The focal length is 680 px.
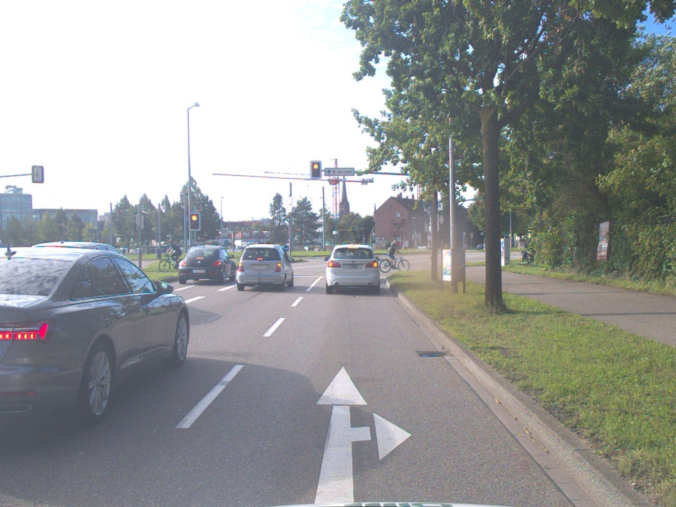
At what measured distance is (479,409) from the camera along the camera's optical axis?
660cm

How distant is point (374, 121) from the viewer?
891 inches

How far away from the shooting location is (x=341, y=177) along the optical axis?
39.4m

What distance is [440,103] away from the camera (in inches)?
585

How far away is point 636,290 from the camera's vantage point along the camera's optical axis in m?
17.7

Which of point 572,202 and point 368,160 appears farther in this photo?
point 368,160

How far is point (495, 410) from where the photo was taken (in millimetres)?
6707

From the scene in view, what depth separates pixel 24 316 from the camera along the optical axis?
4975 millimetres

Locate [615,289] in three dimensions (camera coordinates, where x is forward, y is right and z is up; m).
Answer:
(18.11, 7.46, -0.93)

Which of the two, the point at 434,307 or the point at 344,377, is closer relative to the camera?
the point at 344,377

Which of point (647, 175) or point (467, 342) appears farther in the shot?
point (647, 175)

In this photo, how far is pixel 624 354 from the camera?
880 centimetres

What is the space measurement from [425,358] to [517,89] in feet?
20.4

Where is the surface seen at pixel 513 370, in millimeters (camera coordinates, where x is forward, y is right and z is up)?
(7833, 2028, -1286)

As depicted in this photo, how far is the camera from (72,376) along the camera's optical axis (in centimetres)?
500

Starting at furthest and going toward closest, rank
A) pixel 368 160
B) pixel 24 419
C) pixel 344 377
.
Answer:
pixel 368 160
pixel 344 377
pixel 24 419

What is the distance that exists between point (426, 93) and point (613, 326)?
252 inches

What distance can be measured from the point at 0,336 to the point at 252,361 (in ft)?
16.0

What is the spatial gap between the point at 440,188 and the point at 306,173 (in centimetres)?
1657

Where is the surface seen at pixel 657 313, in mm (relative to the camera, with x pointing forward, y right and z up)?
(12592, 5986, -1075)

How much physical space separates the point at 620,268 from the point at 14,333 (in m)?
18.9

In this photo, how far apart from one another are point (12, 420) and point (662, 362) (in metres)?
6.99

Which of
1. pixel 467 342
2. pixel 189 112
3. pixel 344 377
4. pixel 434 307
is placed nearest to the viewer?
pixel 344 377
